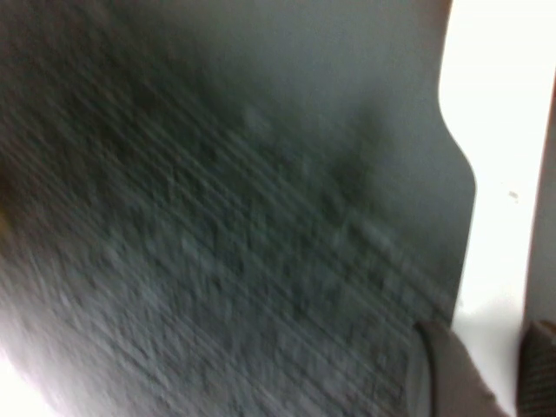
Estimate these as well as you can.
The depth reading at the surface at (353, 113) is 22.5 cm.
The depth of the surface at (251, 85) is 22.6 cm.
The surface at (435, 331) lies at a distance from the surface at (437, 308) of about 12.0 cm.
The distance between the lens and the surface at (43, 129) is 22.6 cm.
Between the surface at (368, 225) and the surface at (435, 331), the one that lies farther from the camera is the surface at (368, 225).
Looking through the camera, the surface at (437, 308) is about 22.2 cm away.
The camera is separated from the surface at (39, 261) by 22.4 cm.
